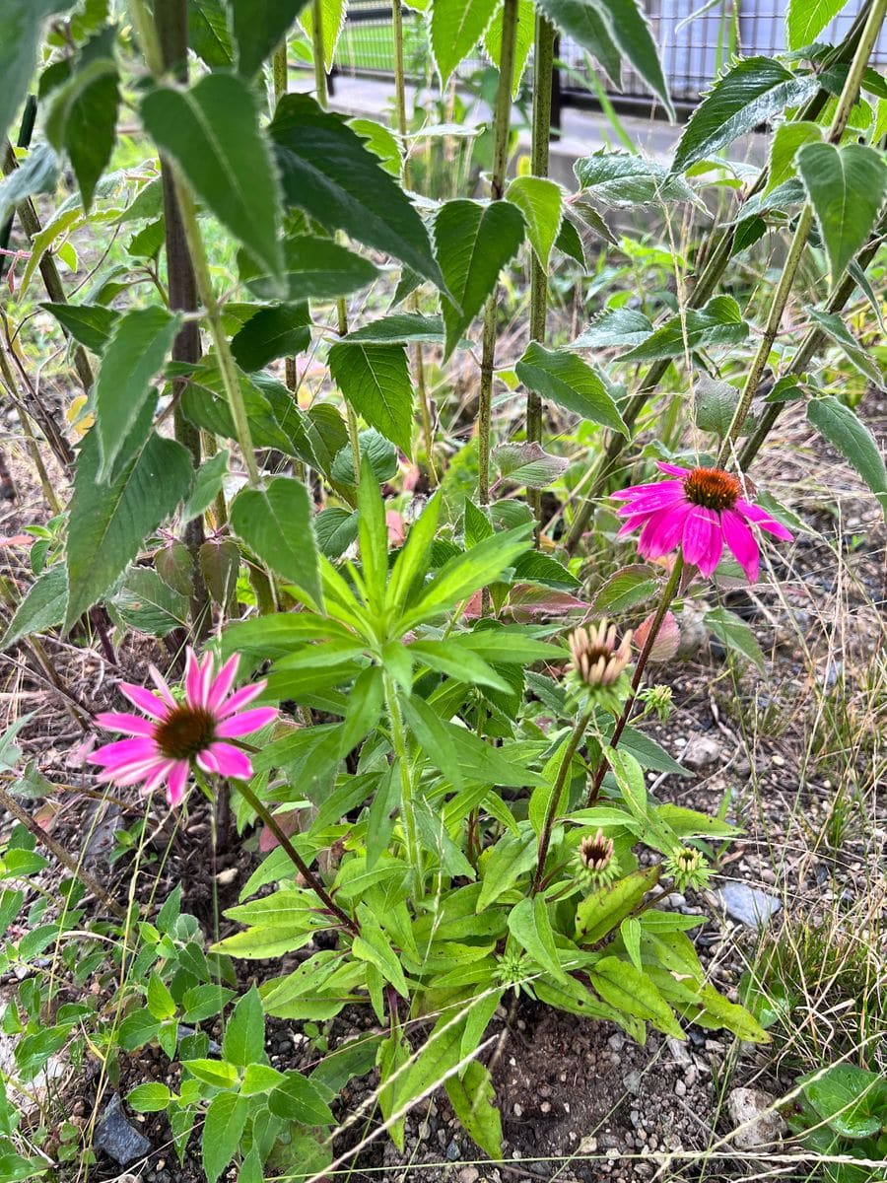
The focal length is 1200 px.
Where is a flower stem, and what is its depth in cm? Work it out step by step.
Position in the image: (640, 668)
Endpoints: (590, 803), (682, 552)
Size in the image = sqrt((682 - 590)**2 + (803 - 552)**2) = 267 px
Actual size ~ 14.4 cm
Depth = focal length * actual size / size in the image = 1200 * 14.4 / 267 = 64.7 cm
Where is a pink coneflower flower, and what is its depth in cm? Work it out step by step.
Position in the image: (182, 729)
Endpoints: (100, 776), (262, 688)
Size in the image = sqrt((262 - 100)**2 + (776 - 688)**2) = 184 px
Actual size ~ 8.3 cm
Depth = focal length * actual size / size in the image = 1200 * 8.3 / 184 = 54.1 cm
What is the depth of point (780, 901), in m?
0.880
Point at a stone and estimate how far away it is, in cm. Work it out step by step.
Position in the image: (118, 1136)
Endpoints: (105, 1106), (132, 1161)
Size in the image = sqrt((132 - 105)**2 + (1161 - 1106)**2) = 61 px
Actual size ~ 3.7 cm
Depth = focal length * actual size / size in the image = 1200 * 3.7 / 61 = 72.8 cm
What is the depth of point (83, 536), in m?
0.550
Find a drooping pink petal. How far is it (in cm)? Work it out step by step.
Position in the image: (741, 543)
Endpoints: (726, 510), (757, 580)
Size in the image = sqrt((757 - 726)**2 + (580 - 510)**2) = 77 px
Actual size ~ 4.0 cm
Depth = focal length * actual size / size in the image = 1200 * 4.0 / 77 = 62.3 cm
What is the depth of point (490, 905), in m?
0.737
